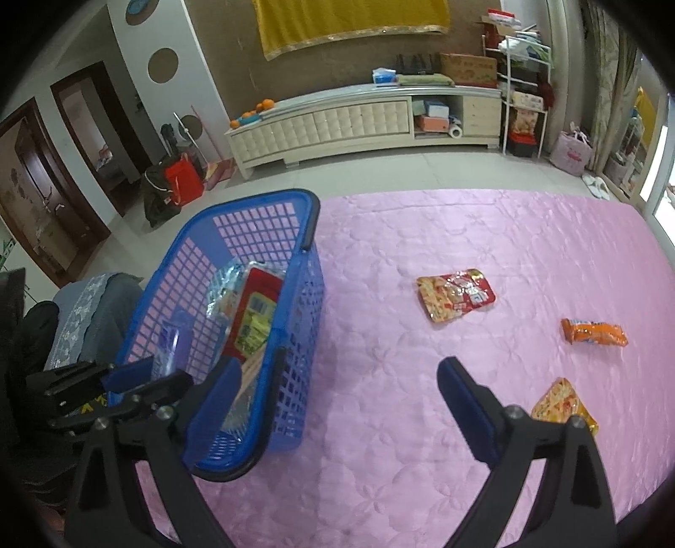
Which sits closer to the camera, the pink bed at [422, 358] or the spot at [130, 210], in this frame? pink bed at [422, 358]
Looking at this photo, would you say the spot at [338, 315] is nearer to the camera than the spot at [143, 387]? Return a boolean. False
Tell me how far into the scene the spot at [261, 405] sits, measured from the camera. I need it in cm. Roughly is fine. 13
